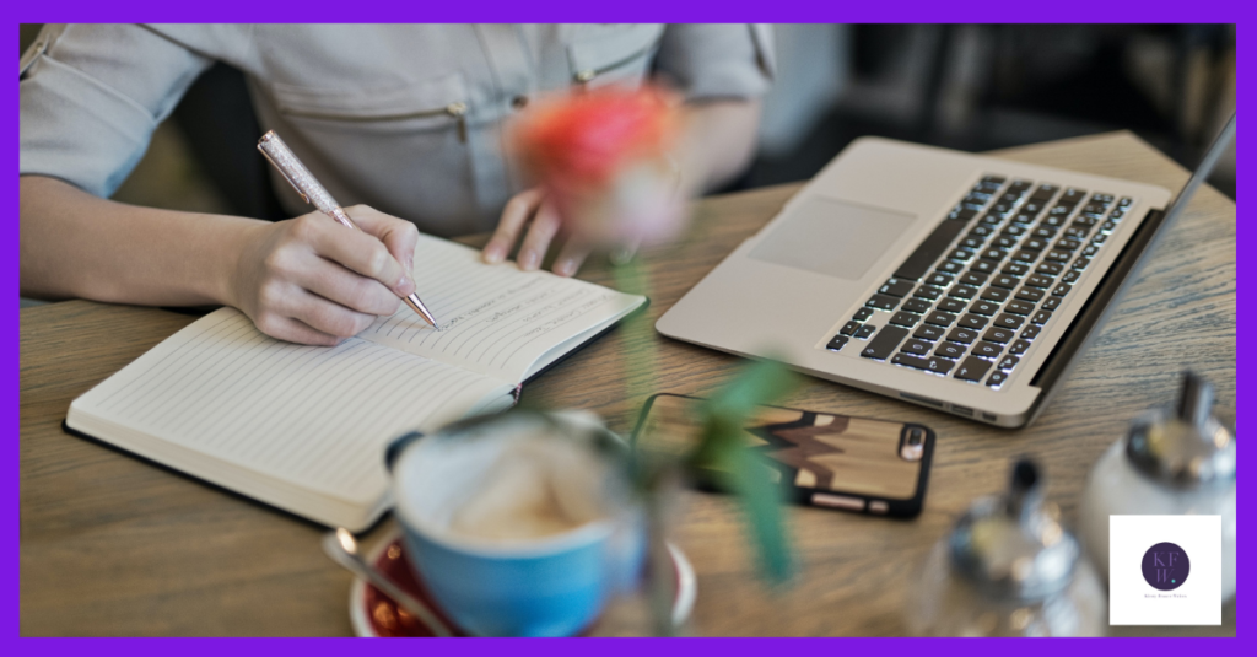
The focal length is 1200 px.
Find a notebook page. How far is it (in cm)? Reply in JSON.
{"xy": [286, 403], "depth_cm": 57.8}
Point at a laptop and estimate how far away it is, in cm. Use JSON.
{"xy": [937, 275], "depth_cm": 66.8}
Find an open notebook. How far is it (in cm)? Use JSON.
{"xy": [343, 388], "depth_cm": 58.5}
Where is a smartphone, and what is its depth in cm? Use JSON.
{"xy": [810, 454], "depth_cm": 54.0}
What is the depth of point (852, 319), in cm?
63.1
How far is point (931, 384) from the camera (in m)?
0.578
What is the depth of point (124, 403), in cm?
58.8
